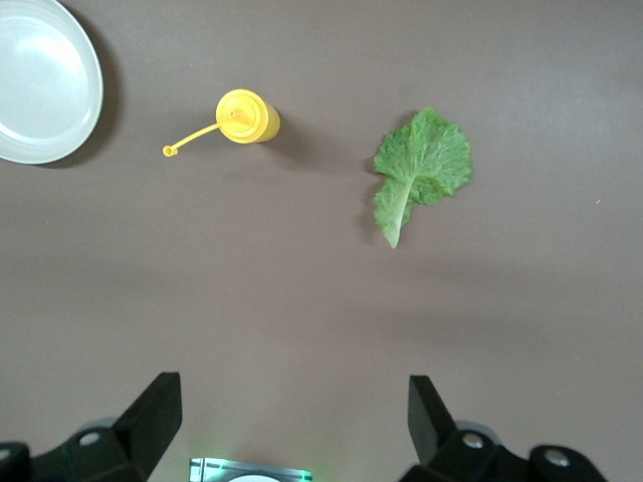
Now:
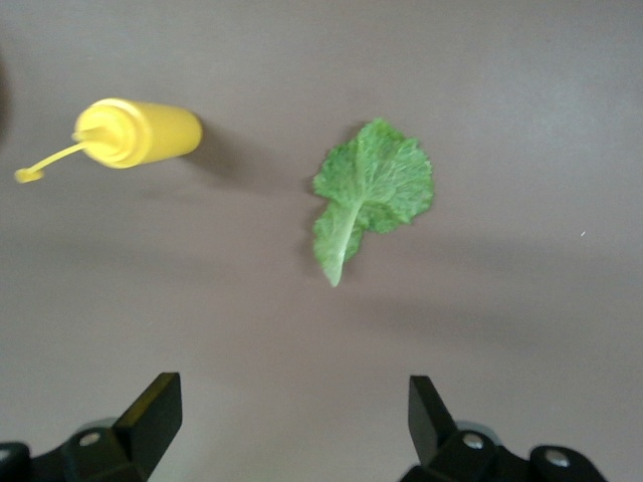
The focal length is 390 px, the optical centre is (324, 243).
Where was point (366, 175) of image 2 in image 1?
[418, 154]
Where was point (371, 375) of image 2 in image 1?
[419, 331]
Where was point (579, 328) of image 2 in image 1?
[597, 285]
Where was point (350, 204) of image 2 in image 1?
[404, 179]
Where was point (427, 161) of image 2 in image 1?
[466, 142]
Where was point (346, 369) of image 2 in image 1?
[397, 326]
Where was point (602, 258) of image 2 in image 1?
[615, 222]
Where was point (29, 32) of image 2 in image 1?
[143, 45]
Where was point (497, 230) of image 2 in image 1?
[525, 200]
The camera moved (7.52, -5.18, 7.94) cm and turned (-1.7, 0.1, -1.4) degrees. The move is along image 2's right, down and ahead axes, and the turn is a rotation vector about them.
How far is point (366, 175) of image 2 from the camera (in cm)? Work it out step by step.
In image 1: (418, 154)
Lens distortion: small
With the camera's turn undone = (418, 154) rotated by (1.7, -0.1, 1.4) degrees = (420, 144)
Parallax in x = 420 − 366 = 54 px
Pixels from centre = 420 − 324 = 96 px
Depth = (focal length × move right − pixels from centre × move ahead) ÷ parallax = (390 × 7.52 − 96 × 7.94) ÷ 54 = (2932.8 − 762.24) ÷ 54 = 2170.56 ÷ 54 = 40.2 cm
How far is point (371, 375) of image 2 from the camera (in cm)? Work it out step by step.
In image 1: (419, 331)
Lens distortion: small
With the camera's turn undone = (419, 331) rotated by (1.7, -0.1, 1.4) degrees = (416, 321)
Parallax in y = 321 − 375 = -54 px
Pixels from centre = 321 − 243 = 78 px
Depth = (focal length × move down − pixels from centre × move ahead) ÷ parallax = (390 × (-5.18) − 78 × 7.94) ÷ (-54) = (-2020.2 − 619.32) ÷ (-54) = -2639.52 ÷ (-54) = 48.9 cm
